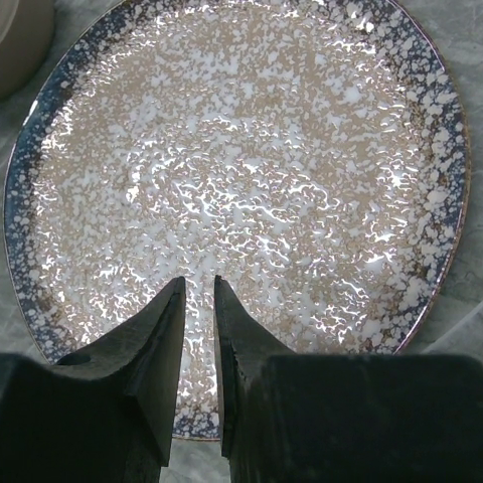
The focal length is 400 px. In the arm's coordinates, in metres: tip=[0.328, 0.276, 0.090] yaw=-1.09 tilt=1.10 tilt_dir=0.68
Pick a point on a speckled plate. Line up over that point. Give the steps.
Speckled plate: at (234, 151)
Spot straight below the gripper: (250, 296)
Offset right in the image ≈ -0.008 m
Offset up in the image ≈ 0.083 m
Image right, in the arm's axes = (cos(yaw), sin(yaw)) = (cos(-1.09), sin(-1.09)) = (0.462, -0.887)
Image up, in the arm's axes = (-sin(yaw), cos(yaw)) = (0.887, 0.462)
Move = offset right × image right + offset up × image up = -0.008 × (0.462, -0.887) + 0.083 × (0.887, 0.462) = (0.070, 0.045) m
Target = tip + move = (0.328, 0.276) + (0.070, 0.045) = (0.398, 0.321) m
Distance to move = √(0.070² + 0.045²) = 0.083 m
Already lined up (within 0.02 m)? 0.083 ≥ 0.02, so no
